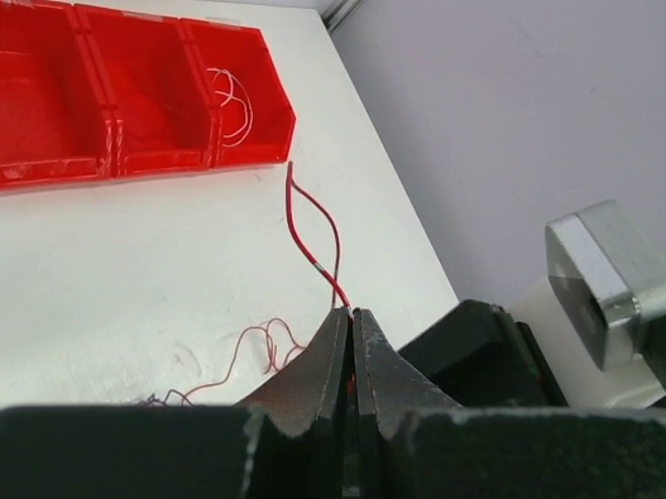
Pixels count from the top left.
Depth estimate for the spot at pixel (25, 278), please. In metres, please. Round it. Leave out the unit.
0.49

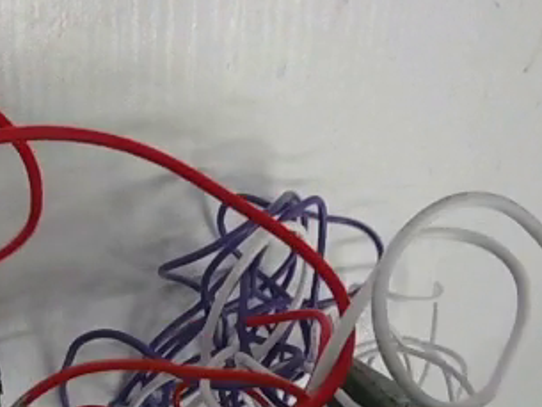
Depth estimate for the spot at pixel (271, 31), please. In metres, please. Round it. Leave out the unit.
0.16

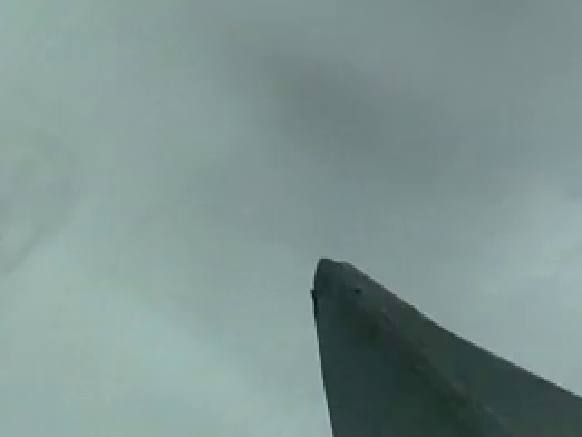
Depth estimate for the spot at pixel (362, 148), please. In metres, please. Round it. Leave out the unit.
0.25

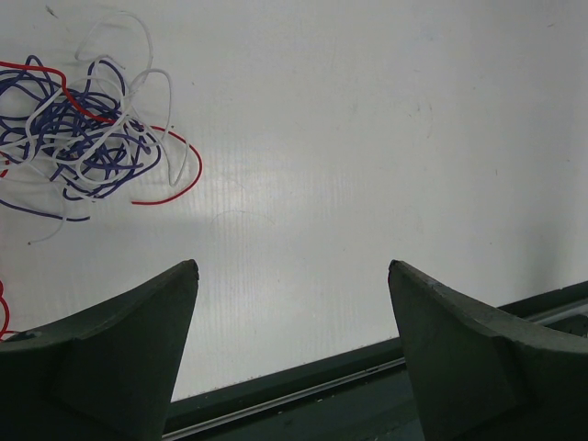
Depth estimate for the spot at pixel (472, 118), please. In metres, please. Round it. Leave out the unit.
0.39

